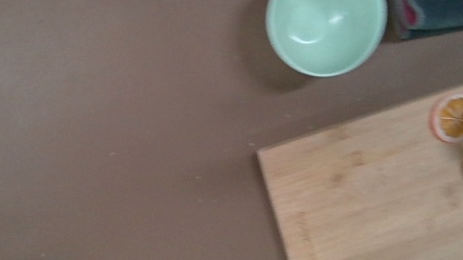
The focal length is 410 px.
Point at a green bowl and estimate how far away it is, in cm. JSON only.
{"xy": [326, 15], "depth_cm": 44.7}
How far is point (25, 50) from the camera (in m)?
0.460
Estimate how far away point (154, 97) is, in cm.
47.4
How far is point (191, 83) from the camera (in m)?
0.472
